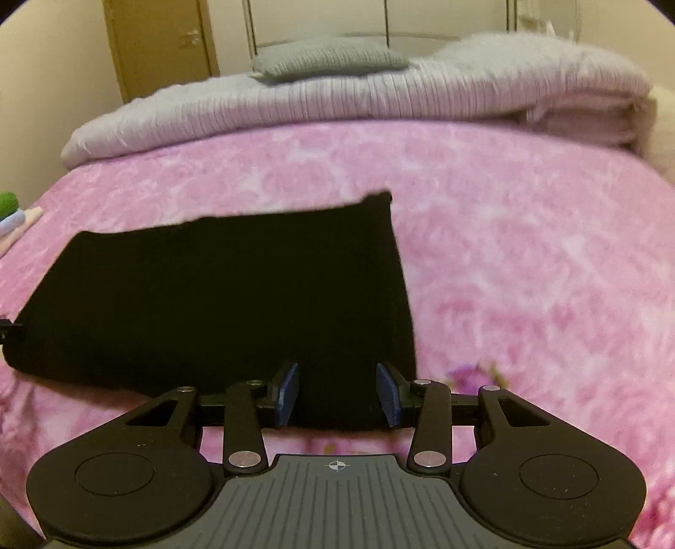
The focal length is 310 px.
Input: Identify whichever of the spot at (343, 468) and the spot at (401, 415) lies farther from the camera.
[a] the spot at (401, 415)
[b] the spot at (343, 468)
Output: a
Input: What distance separates the spot at (101, 317) from the camera?
[a] 363 mm
[b] 222 mm
Output: b
Input: Tell me: the spot at (359, 492) or the spot at (193, 238), which is nearer the camera?
[a] the spot at (193, 238)
[b] the spot at (359, 492)
Output: b
Input: which is nearer, the spot at (492, 434) or the spot at (562, 327)
[a] the spot at (492, 434)
[b] the spot at (562, 327)
Output: a
Input: How far apart, point to point, are the spot at (101, 317) and the spot at (193, 238)?
[a] 268 mm
[b] 124 mm
Output: b
